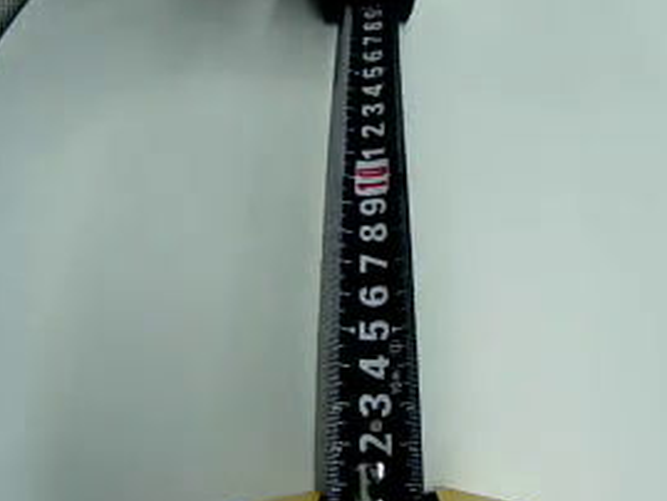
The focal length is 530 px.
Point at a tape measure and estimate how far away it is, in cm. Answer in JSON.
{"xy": [373, 462], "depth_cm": 11.7}
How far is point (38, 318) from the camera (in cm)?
15.2
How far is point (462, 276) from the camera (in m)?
0.155
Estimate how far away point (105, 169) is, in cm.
18.2
